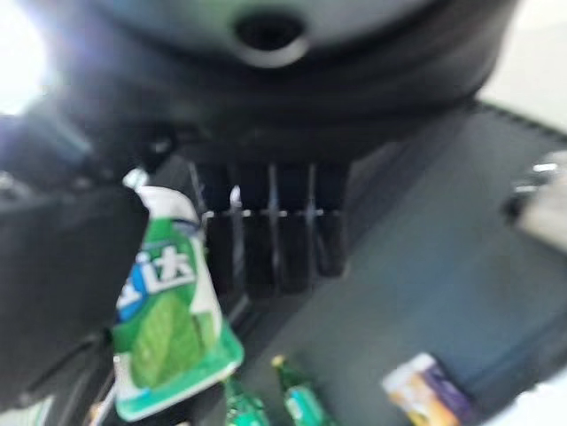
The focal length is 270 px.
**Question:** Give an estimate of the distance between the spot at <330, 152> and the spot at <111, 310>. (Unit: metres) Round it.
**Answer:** Roughly 0.07 metres in a straight line.

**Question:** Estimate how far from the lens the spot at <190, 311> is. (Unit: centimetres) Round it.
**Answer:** Its depth is about 9 centimetres.

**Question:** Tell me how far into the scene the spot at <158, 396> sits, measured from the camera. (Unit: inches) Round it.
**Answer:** Around 3 inches.

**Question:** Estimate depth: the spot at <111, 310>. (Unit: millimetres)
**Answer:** 68 millimetres from the camera.

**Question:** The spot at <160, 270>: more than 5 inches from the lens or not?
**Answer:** No.

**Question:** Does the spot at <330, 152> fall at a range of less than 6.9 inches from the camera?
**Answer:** Yes.

